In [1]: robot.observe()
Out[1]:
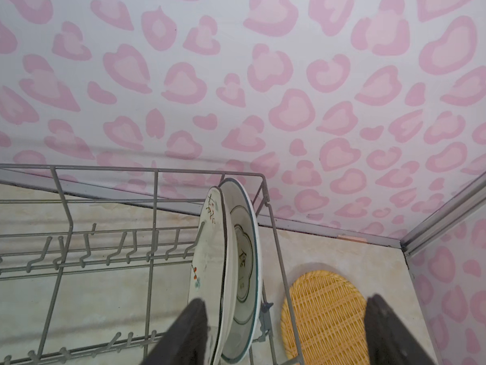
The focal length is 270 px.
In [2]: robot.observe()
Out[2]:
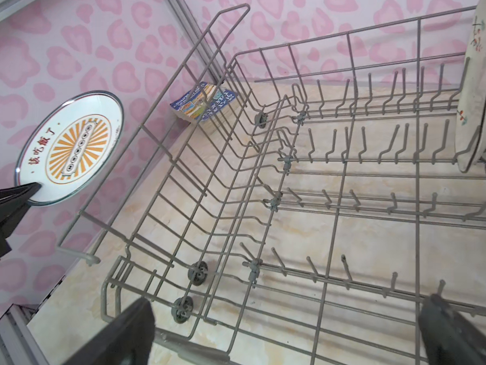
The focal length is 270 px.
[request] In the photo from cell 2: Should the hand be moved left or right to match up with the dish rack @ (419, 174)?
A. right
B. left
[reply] A. right
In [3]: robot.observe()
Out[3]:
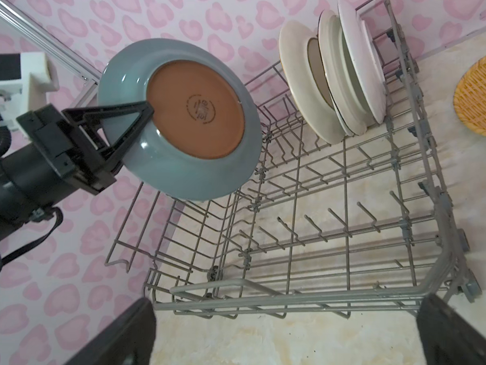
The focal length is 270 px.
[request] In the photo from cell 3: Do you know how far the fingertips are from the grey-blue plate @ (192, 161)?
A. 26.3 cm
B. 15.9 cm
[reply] A. 26.3 cm
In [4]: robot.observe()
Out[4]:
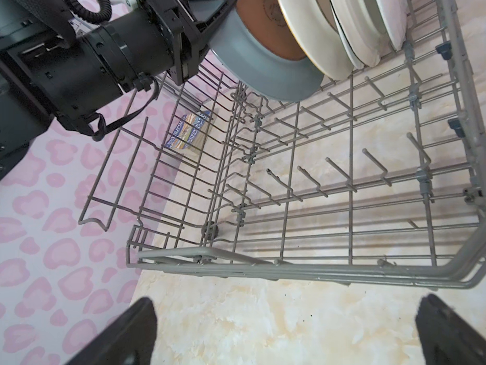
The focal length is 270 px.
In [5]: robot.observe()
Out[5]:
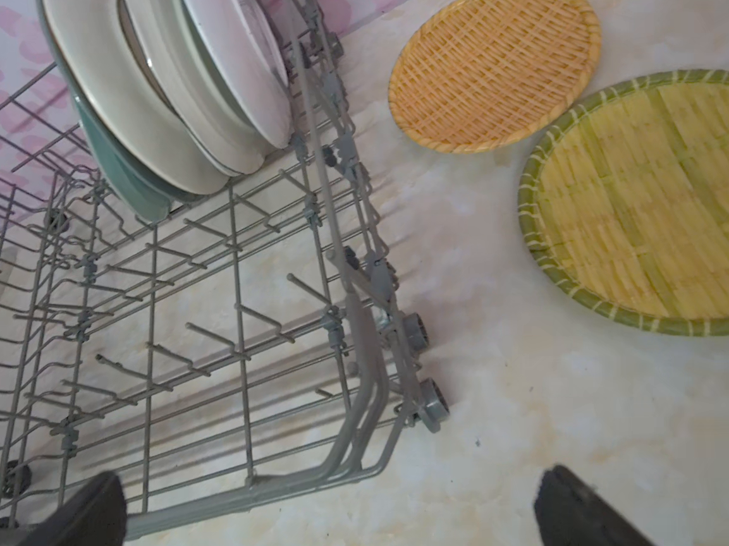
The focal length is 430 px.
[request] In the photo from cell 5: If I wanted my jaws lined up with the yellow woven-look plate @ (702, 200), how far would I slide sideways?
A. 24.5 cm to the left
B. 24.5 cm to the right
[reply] B. 24.5 cm to the right
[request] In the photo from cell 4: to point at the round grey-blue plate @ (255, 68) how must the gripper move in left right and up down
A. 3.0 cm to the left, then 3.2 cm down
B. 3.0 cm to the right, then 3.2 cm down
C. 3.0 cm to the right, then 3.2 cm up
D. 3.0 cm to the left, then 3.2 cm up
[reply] D. 3.0 cm to the left, then 3.2 cm up
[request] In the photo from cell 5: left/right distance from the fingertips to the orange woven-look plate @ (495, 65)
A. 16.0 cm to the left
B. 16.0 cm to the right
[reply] B. 16.0 cm to the right
